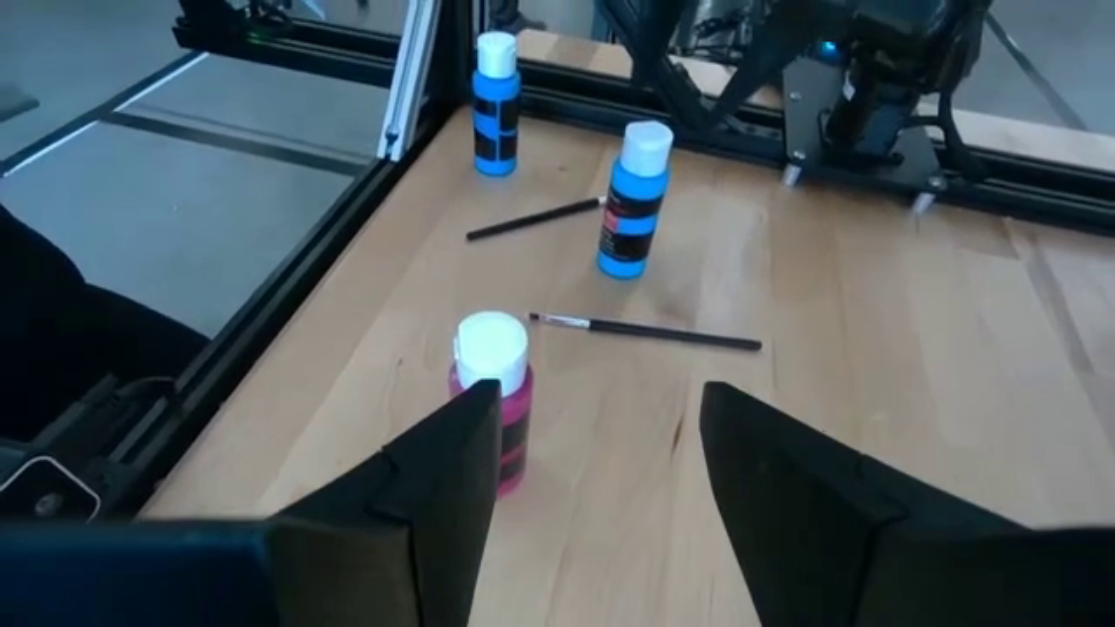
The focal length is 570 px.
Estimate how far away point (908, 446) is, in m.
0.305
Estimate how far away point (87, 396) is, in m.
0.242
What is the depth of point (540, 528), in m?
0.260
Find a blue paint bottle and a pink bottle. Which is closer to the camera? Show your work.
Blue paint bottle: at (640, 171), depth ≈ 31.9 cm
Pink bottle: at (490, 342), depth ≈ 20.6 cm
Comparison: 20.6 < 31.9
Answer: pink bottle
